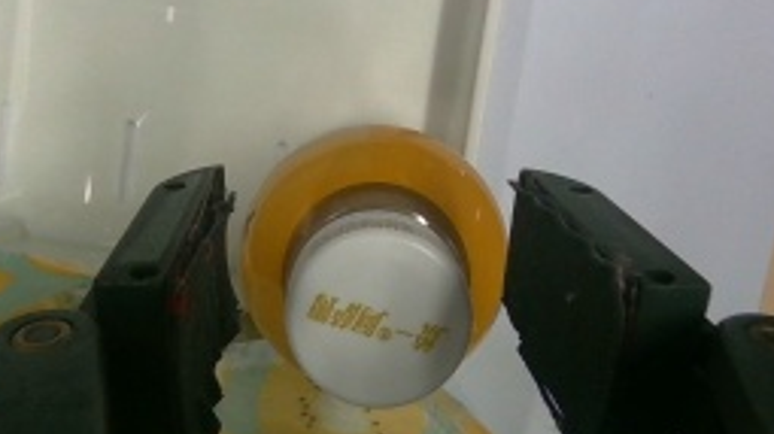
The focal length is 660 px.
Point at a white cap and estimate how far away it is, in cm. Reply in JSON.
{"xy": [377, 292], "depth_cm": 10.0}
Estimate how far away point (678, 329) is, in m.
0.074
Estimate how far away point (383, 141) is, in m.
0.117
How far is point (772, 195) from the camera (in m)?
0.255
